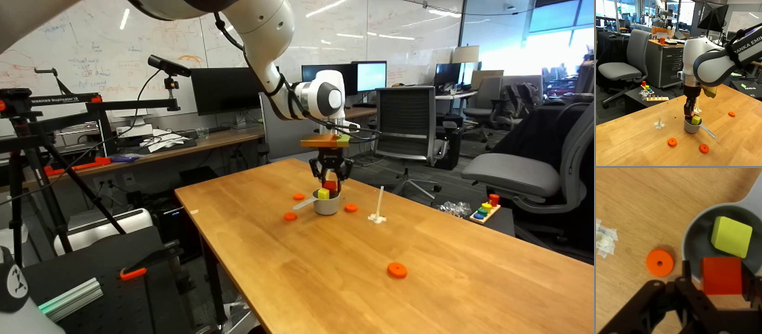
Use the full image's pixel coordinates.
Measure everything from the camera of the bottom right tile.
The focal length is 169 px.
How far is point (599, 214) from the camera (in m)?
0.219
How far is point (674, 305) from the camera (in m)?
0.120
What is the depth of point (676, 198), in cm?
21.1
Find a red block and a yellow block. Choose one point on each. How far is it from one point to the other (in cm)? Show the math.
Red block: at (722, 276), depth ≈ 15.2 cm
Yellow block: at (733, 237), depth ≈ 15.9 cm
Gap across the image ≈ 3.8 cm
Depth gap = 15.9 − 15.2 = 0.7 cm
Straight-line distance = √(gap across the image² + depth gap²) = √(3.8² + 0.7²) = 3.9 cm
